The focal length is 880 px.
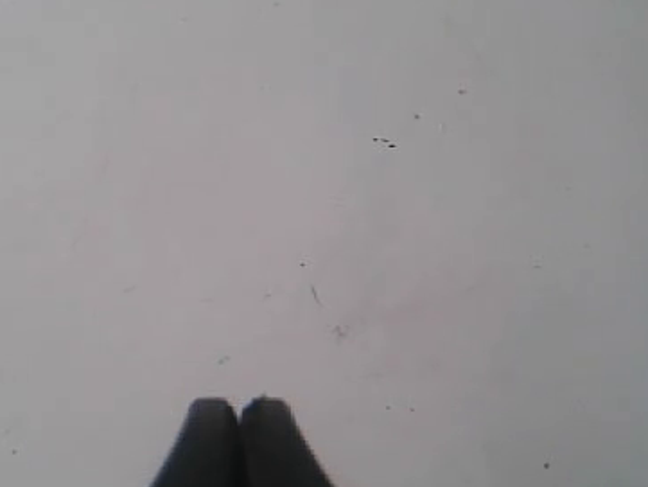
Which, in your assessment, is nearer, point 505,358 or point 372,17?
point 505,358

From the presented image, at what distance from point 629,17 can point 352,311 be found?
0.560 feet

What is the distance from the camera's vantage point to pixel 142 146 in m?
0.344

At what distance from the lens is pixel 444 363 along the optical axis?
0.875 feet

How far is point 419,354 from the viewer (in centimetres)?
26.9

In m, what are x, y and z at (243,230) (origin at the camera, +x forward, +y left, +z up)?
(0.309, 0.028, 0.004)

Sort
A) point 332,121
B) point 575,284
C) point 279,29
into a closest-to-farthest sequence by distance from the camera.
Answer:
point 575,284, point 332,121, point 279,29

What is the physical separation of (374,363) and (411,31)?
158 mm

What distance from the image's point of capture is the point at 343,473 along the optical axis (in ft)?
0.813

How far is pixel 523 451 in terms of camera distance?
24.7 centimetres

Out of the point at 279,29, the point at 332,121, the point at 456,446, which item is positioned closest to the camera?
the point at 456,446

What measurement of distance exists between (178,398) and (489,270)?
105mm

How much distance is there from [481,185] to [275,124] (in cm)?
8.3

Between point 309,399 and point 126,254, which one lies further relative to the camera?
point 126,254

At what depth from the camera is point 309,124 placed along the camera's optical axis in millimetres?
339

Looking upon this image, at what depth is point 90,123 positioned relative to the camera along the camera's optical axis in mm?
357

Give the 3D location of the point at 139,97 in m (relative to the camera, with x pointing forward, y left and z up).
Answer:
(0.362, 0.077, 0.061)

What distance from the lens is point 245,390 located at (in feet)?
0.881

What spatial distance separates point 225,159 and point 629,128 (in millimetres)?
142

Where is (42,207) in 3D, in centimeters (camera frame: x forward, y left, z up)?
(32.9, 10.8, 1.4)

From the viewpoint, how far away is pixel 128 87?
0.369m

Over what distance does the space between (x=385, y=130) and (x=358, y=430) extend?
123mm

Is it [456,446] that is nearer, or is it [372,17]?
[456,446]
